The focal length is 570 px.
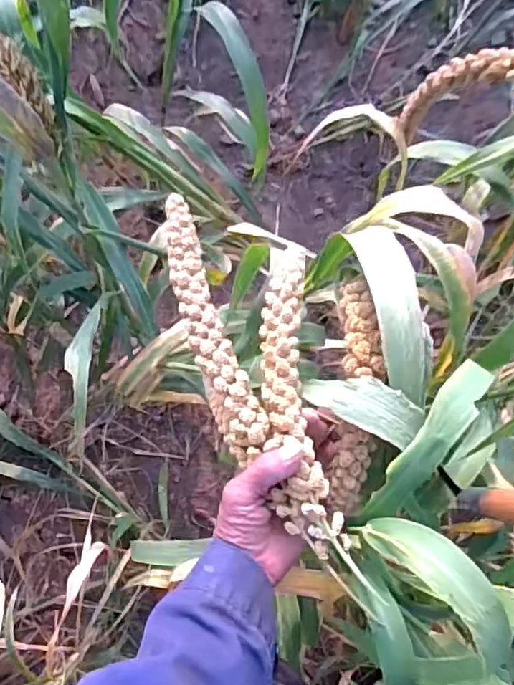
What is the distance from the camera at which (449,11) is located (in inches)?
55.10

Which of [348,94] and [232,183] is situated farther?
[348,94]

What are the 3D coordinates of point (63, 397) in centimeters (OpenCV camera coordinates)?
(-41.5, 12.1, 118.0)

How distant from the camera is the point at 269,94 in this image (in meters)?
1.397

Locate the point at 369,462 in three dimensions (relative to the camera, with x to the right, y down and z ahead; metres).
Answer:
(0.083, 0.093, 0.430)

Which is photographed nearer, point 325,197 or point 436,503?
point 436,503

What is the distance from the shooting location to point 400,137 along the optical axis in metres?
0.664

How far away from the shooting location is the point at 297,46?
4.692 feet

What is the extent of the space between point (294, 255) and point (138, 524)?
73.3cm

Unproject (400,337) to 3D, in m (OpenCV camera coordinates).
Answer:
(0.096, 0.001, 0.410)

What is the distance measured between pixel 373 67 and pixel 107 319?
97.6 cm

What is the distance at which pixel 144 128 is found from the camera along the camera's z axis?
35.18 inches

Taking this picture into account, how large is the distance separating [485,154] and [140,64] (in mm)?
1025

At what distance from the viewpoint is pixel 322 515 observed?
0.398 meters

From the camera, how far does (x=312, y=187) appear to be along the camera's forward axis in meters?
1.368

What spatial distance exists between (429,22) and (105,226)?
1073 millimetres

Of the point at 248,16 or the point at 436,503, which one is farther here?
the point at 248,16

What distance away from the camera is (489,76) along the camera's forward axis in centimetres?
55.4

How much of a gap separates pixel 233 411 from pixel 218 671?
18.0cm

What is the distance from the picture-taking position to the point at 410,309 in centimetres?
41.3

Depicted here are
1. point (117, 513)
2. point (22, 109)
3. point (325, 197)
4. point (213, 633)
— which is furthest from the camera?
point (325, 197)

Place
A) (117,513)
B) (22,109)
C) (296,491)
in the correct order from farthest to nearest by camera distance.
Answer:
1. (117,513)
2. (22,109)
3. (296,491)

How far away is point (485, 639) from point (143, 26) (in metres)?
1.476
